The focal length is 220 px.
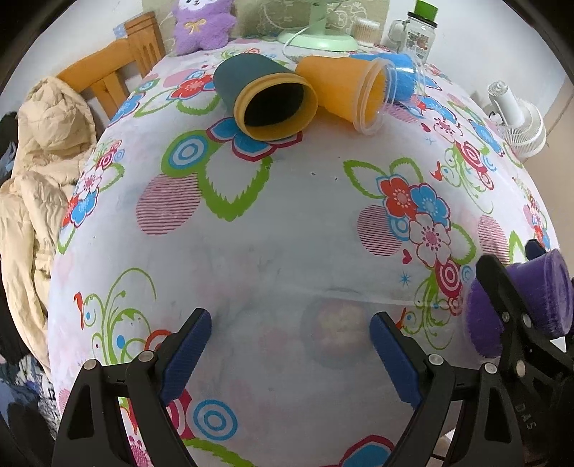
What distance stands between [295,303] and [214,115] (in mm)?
196

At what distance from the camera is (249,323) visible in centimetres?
11.8

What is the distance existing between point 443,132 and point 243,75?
240 mm

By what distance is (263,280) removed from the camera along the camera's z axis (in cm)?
12.7

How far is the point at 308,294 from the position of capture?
125mm

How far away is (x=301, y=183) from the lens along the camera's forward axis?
0.154 meters

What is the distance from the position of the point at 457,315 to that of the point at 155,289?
0.208m

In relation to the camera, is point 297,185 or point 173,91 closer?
point 297,185

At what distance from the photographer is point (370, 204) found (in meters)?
0.149

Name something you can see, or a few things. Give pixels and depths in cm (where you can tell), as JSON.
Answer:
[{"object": "beige coat", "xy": [39, 172]}, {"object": "dark green cup", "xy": [265, 96], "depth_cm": 17.1}, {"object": "orange cup", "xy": [344, 89], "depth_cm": 13.6}]

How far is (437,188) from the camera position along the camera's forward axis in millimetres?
160

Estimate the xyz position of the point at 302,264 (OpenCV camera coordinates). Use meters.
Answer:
(0.008, 0.008, 0.132)

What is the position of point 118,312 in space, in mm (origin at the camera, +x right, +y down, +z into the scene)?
(-117, 43, 114)

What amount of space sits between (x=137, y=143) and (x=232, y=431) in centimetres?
26.5

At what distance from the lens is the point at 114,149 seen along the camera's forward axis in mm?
172

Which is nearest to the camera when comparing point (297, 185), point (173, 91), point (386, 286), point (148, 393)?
point (148, 393)

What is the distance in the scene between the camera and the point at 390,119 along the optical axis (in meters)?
0.194
